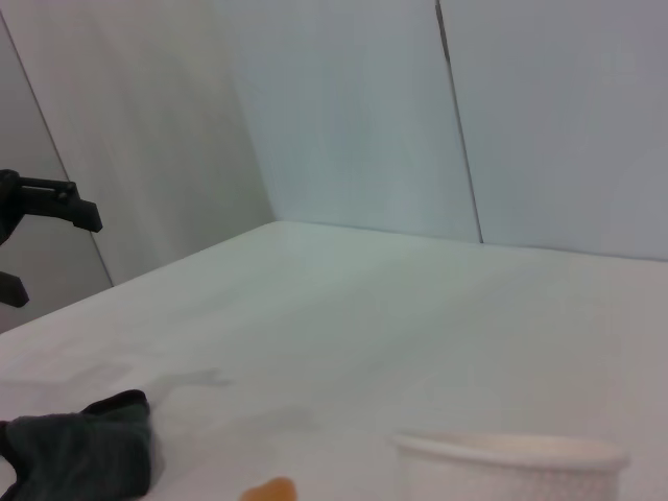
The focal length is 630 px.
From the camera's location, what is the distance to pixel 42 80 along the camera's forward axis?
1.801 meters

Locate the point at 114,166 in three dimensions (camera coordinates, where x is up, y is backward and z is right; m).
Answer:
(0.220, -1.624, -0.578)

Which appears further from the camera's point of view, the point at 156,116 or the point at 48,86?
the point at 48,86

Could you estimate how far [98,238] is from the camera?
6.506 feet

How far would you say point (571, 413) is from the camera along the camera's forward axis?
0.338 meters

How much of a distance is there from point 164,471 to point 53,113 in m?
1.706

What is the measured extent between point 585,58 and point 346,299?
0.889 ft

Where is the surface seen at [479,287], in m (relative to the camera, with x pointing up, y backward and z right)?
(-0.029, -0.516, 0.113)

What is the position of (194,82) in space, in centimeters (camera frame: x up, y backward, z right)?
(31.1, -116.3, -26.7)

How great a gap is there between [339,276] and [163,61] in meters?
0.787

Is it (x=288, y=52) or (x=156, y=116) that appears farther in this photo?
(x=156, y=116)

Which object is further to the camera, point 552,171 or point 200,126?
point 200,126

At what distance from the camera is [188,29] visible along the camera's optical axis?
1111 mm

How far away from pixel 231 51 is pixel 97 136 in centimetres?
93.2

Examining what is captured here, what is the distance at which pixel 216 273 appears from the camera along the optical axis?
28.77 inches

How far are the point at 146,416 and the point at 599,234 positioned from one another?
368mm

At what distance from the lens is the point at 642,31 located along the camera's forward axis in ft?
1.377

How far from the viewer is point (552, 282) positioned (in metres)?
0.492

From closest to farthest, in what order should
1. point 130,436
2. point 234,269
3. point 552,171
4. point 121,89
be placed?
point 130,436 → point 552,171 → point 234,269 → point 121,89

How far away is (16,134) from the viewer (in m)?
1.880

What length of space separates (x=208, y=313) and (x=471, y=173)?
28.3 cm

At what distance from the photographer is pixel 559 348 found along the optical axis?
1.318 feet

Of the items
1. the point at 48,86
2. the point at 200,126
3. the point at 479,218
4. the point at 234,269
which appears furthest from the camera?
the point at 48,86
